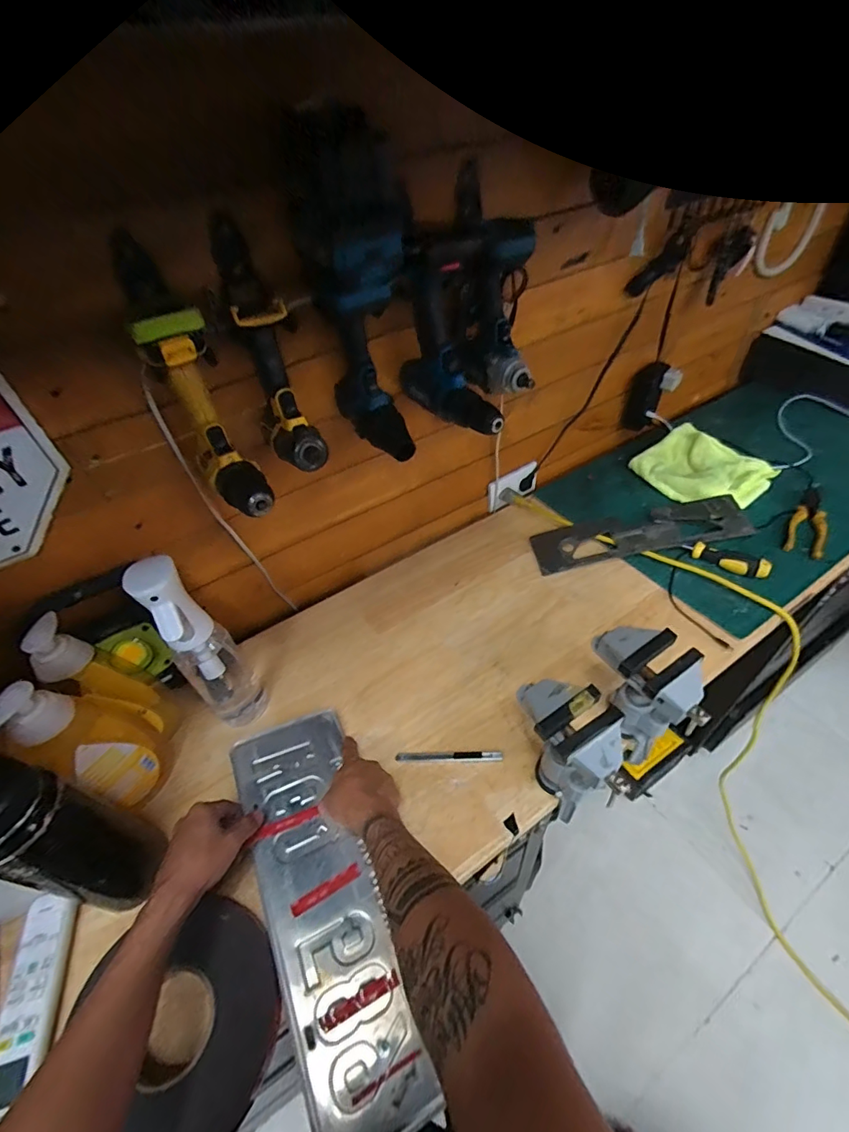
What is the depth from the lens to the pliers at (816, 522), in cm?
81.5
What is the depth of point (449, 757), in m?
0.586
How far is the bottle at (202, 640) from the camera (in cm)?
56.7
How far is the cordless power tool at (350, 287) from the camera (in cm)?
51.2
